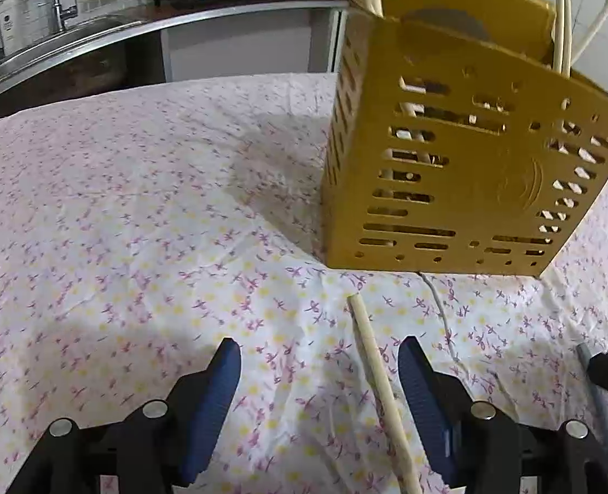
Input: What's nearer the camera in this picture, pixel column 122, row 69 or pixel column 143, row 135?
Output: pixel column 143, row 135
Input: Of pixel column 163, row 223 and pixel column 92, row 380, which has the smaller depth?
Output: pixel column 92, row 380
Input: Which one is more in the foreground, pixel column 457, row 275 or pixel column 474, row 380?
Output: pixel column 474, row 380
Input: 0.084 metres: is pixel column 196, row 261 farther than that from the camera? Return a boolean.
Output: true
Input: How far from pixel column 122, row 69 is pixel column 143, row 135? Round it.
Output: 0.73 metres
